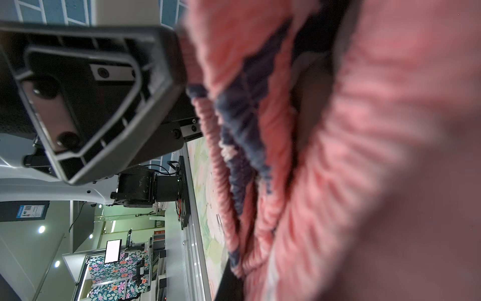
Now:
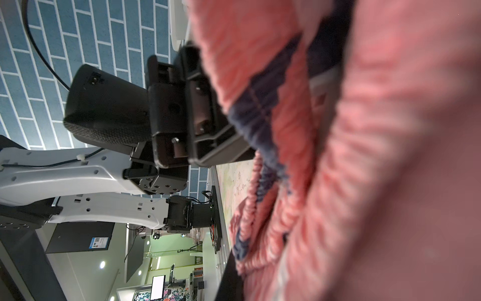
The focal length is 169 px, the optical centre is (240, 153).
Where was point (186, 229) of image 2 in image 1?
[148, 203]
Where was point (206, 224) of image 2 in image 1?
[172, 198]
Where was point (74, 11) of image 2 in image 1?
out of view
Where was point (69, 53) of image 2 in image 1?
out of view
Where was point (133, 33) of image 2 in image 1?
out of view
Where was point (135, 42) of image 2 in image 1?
out of view
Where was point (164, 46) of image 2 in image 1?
out of view
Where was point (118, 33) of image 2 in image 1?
out of view
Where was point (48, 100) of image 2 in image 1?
out of view
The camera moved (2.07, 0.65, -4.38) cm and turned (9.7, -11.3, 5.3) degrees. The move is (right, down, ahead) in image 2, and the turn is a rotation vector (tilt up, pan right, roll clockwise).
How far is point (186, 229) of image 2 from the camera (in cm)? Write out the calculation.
In image 1: (148, 203)
Lens distortion: small, but non-square pixels can throw off triangulation
Estimated depth: about 46.0 cm
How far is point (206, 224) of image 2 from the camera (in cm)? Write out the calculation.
In image 1: (172, 198)
Lens distortion: small
Corrected for the turn = (172, 198) rotated by (-9.7, 11.3, -5.3) degrees = (211, 232)
Parallax in y = 232 - 224 = 8 px, too small to triangulate
Estimated depth: about 48.3 cm
